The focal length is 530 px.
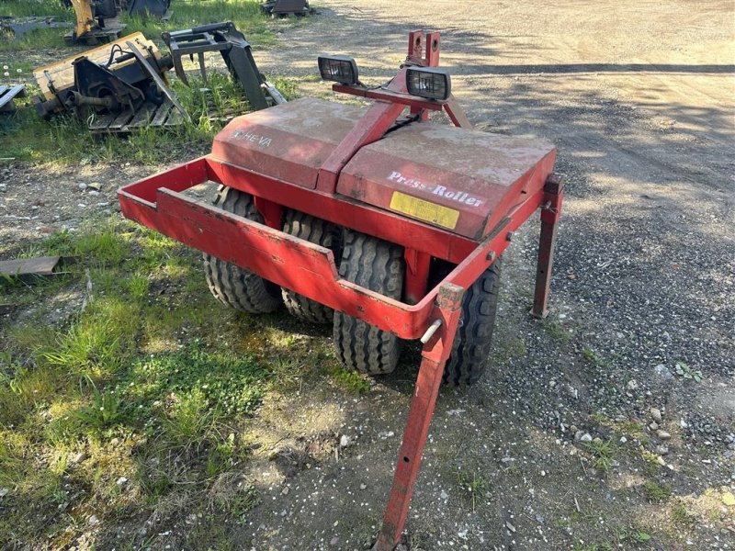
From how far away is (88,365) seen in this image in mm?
3135

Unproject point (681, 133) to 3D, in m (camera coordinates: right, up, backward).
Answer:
(4.14, 1.87, -6.99)

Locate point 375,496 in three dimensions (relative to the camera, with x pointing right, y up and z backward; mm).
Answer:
(37, -1041, -2494)

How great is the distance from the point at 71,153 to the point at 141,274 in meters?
2.85

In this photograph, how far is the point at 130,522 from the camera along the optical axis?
2369 millimetres

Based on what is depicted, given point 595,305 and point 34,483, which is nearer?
point 34,483

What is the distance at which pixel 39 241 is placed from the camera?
172 inches

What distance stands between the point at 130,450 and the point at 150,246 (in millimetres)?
2052

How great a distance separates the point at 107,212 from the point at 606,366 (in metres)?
4.31

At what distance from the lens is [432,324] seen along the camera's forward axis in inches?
74.3

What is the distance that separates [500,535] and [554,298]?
1946 millimetres

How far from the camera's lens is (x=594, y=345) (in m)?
3.40

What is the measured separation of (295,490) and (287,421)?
42cm

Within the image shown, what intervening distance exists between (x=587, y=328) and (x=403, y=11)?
47.1ft

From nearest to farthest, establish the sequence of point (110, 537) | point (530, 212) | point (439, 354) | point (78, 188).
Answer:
point (439, 354), point (110, 537), point (530, 212), point (78, 188)

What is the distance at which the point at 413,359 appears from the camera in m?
3.20

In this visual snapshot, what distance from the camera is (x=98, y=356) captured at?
3166 mm

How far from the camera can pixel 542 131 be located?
7.01 metres

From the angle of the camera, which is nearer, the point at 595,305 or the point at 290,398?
the point at 290,398

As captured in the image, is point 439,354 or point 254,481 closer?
point 439,354

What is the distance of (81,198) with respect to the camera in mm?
5078

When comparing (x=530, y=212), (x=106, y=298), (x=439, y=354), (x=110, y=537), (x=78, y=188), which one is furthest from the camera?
(x=78, y=188)

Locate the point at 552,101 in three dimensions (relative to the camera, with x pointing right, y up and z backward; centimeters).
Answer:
(286, 269, -817)
